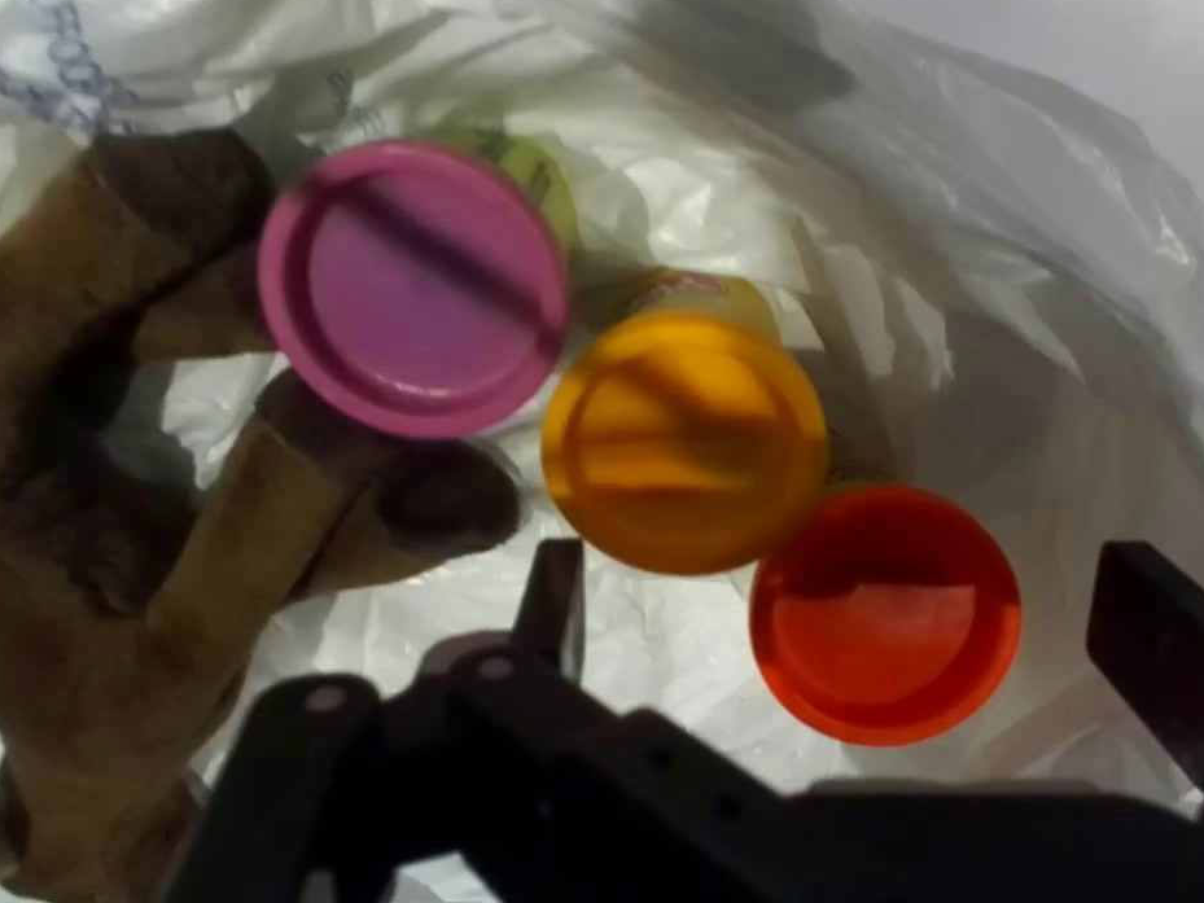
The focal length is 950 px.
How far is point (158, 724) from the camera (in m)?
0.210
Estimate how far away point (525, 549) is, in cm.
24.1
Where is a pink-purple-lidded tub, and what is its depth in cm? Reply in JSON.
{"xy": [414, 288], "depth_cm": 16.0}
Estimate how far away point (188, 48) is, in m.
0.142
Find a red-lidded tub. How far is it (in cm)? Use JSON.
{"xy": [884, 617], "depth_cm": 18.6}
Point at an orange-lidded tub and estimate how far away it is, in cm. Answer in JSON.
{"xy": [684, 442], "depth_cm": 17.0}
